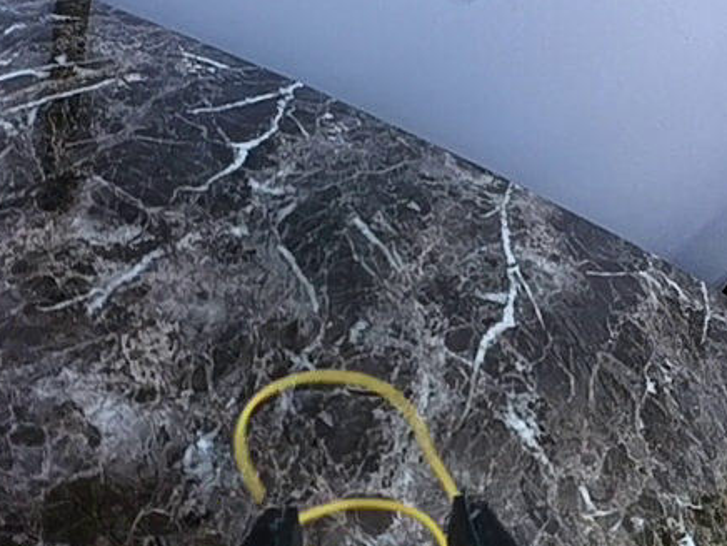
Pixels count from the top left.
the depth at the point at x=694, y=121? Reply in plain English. Looks like 397 mm.
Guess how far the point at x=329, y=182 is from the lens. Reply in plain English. About 314 mm from the camera.
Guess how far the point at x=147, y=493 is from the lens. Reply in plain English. The depth is 149 mm.
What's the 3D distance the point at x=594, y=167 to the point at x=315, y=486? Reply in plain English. 377 mm or so.
